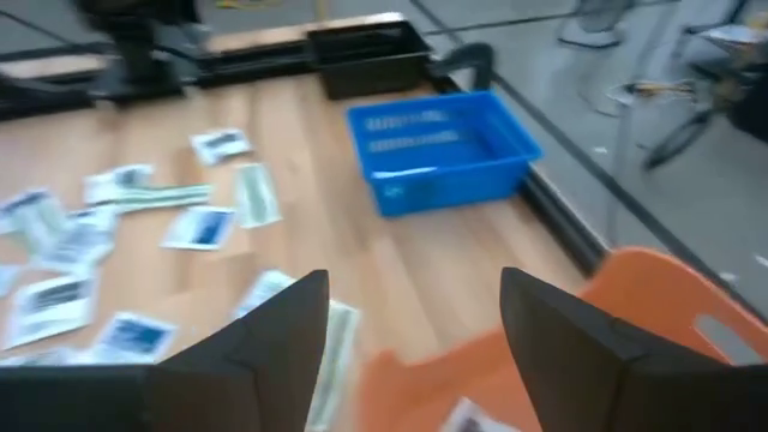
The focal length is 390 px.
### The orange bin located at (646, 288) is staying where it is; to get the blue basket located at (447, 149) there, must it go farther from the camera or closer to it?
Closer.

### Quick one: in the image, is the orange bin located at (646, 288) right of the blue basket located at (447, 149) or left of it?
Right.

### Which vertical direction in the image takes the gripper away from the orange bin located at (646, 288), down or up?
Up.

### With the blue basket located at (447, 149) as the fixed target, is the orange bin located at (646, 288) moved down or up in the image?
Up.

